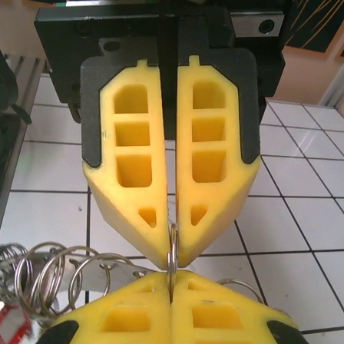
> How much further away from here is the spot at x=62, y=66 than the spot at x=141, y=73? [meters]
0.022 m
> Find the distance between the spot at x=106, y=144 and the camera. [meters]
0.094 m
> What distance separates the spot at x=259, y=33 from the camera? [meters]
0.124 m
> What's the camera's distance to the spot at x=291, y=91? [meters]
0.789 m
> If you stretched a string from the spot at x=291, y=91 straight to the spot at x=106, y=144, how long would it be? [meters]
0.795 m
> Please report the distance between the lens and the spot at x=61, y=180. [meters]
0.409 m
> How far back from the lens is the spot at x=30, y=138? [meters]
0.454 m
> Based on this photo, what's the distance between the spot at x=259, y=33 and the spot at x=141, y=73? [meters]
0.056 m
